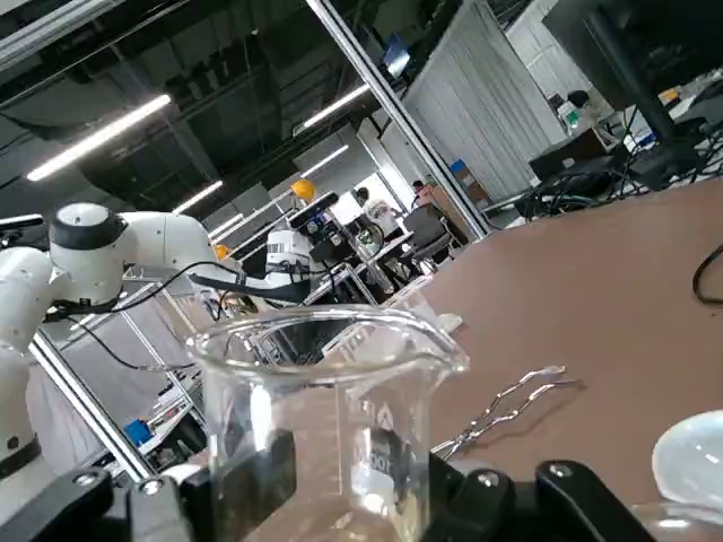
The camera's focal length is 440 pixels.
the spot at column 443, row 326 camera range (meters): 0.76
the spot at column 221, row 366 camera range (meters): 0.10
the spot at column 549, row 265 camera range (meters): 0.72
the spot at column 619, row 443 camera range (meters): 0.30
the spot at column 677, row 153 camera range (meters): 0.77
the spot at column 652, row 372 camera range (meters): 0.34
